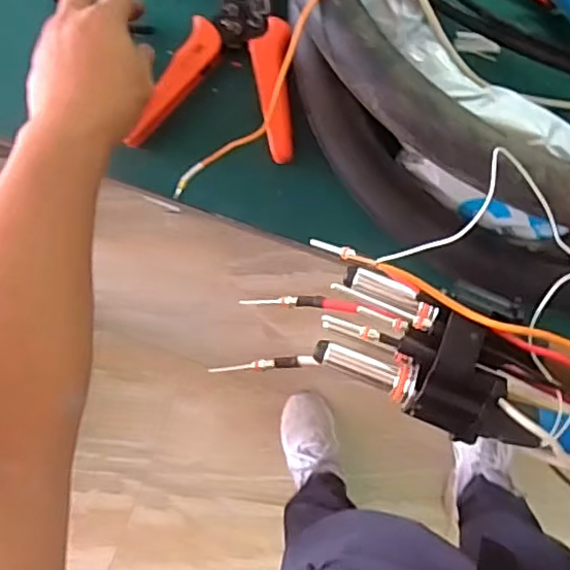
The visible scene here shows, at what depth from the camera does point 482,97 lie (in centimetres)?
40.7

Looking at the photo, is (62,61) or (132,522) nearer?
(62,61)

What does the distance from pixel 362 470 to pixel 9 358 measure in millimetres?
1059

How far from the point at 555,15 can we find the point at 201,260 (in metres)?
0.984

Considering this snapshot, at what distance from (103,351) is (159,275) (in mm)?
199

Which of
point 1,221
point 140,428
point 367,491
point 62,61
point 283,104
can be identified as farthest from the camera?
point 140,428

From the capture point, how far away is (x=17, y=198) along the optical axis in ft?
1.078

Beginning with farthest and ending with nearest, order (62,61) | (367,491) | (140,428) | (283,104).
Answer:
(140,428), (367,491), (283,104), (62,61)

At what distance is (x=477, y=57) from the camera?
477 mm

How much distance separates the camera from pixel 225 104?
19.27 inches

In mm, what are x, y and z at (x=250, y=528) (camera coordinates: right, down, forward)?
(-70, 511, 1356)

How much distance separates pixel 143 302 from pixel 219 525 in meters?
0.500

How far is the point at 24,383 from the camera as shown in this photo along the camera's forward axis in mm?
280

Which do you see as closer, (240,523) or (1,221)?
(1,221)

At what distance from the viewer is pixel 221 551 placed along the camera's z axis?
1.354 m

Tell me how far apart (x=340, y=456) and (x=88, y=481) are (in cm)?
54.0

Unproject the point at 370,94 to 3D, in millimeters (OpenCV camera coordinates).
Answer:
(54, -120, 387)

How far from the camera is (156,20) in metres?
0.494

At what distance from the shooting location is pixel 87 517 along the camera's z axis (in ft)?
4.435

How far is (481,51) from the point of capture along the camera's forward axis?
1.564 feet

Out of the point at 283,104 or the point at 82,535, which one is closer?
the point at 283,104

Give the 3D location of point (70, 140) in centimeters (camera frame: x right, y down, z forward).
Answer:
(-12.2, -8.2, 35.9)

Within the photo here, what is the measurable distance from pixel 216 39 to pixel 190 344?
3.239 ft
